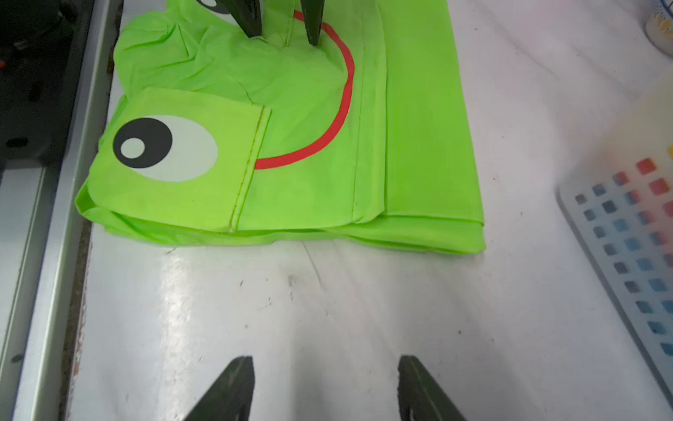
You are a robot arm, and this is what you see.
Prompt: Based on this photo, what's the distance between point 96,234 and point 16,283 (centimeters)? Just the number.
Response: 4.0

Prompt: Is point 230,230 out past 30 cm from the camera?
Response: no

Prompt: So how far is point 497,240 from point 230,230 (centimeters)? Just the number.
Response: 16.9

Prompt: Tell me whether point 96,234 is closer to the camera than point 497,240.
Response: yes

